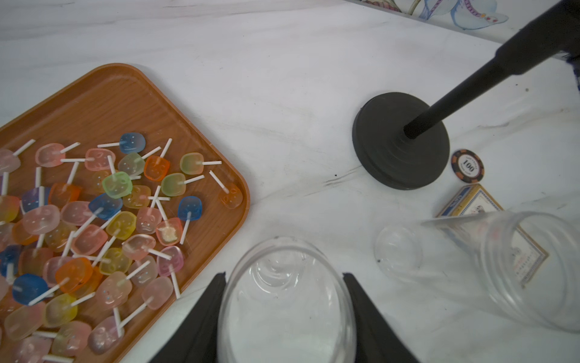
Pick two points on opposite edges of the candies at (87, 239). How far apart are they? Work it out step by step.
Actual size ≈ 2.1 cm
Edge pixels: (81, 233), (97, 250)
Size in pixels = sqrt((97 - 81)^2 + (250 - 233)^2) = 23 px
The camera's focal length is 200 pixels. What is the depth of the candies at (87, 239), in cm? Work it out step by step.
Distance from the camera = focal length * actual size / size in pixels = 200 * 2.1 / 23 = 18.3 cm
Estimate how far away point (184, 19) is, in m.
0.259
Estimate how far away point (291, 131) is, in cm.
23.3
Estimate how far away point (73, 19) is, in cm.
24.3
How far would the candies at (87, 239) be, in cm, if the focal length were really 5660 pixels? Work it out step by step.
Distance from the camera = focal length * actual size / size in pixels = 5660 * 2.1 / 23 = 516.8 cm
